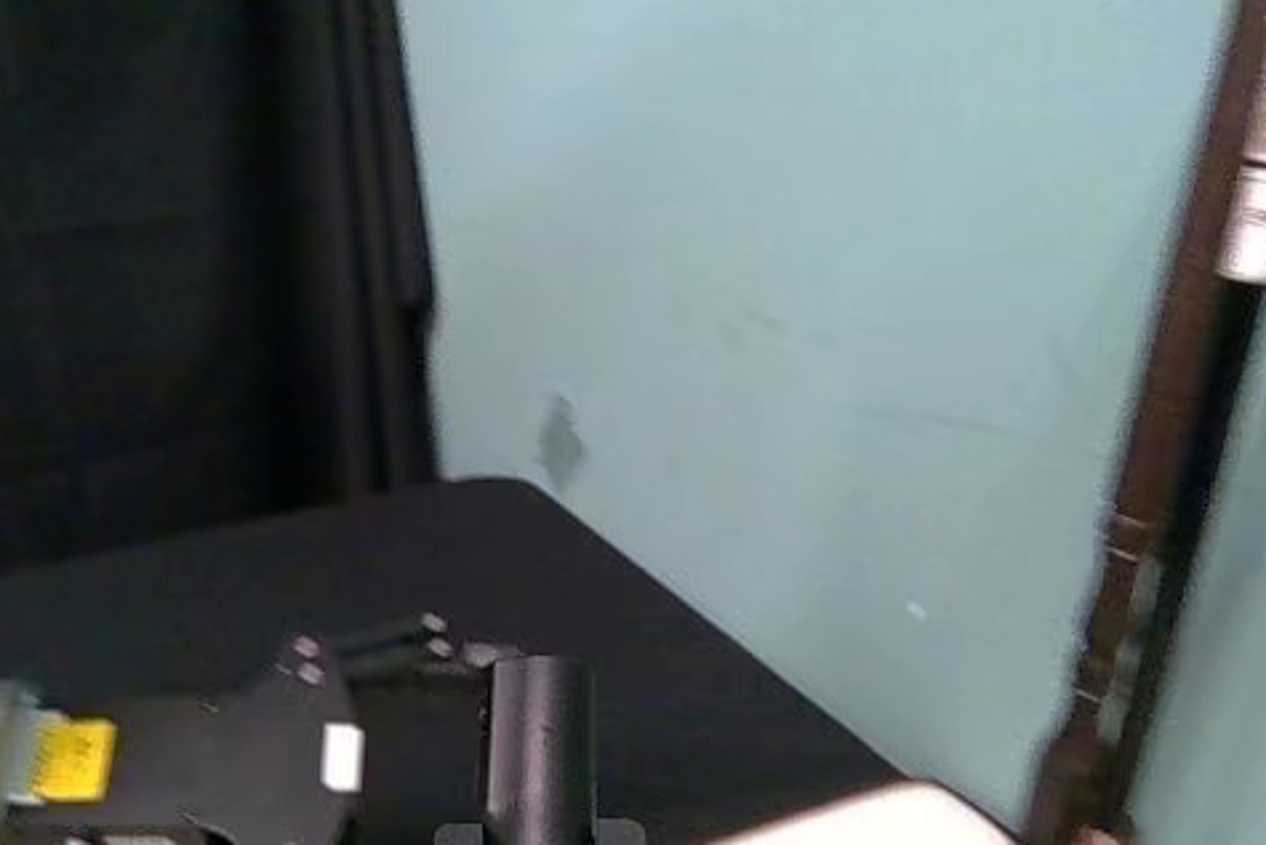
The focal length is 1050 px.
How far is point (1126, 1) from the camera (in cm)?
32.8
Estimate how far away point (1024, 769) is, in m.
0.437
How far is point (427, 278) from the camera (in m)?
0.891
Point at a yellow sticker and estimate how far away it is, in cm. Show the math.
Pixel: (73, 763)
Edges: (65, 801), (79, 722)
Apparent span = √((79 - 65)² + (801 - 722)²) = 80 px
Real span ≈ 2.3 cm
Distance = focal length · real span / apparent span = 1050 · 2.3 / 80 = 30.2 cm
